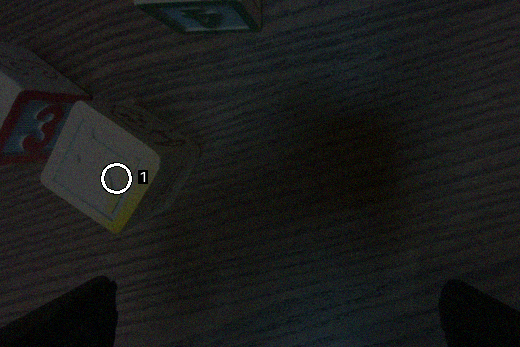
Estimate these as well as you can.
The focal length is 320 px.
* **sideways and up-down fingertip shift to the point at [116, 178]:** Left 5.0 centimetres and up 3.2 centimetres.
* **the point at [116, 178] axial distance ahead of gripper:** 1.3 centimetres.
